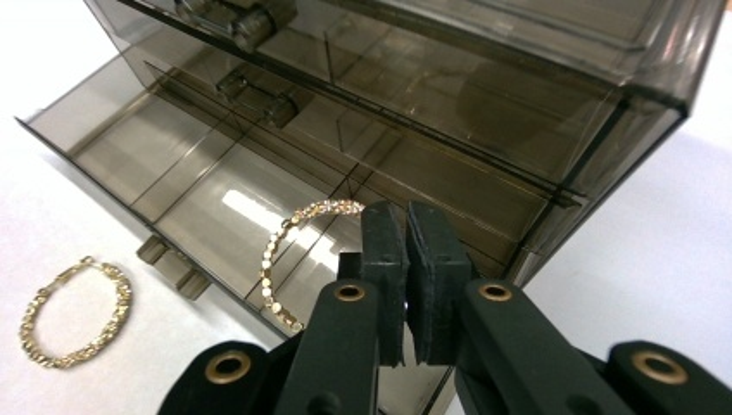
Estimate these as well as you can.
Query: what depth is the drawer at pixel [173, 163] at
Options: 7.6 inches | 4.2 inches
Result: 7.6 inches
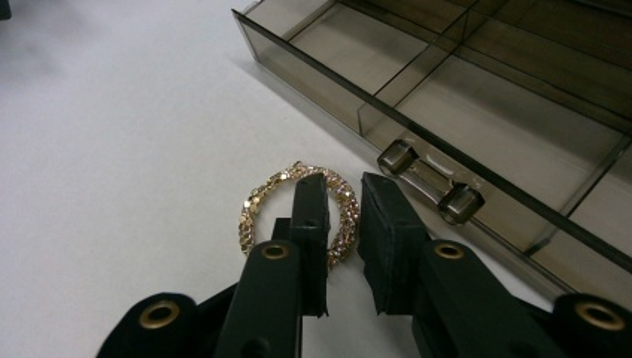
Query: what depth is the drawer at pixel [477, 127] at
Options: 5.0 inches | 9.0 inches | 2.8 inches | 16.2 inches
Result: 5.0 inches
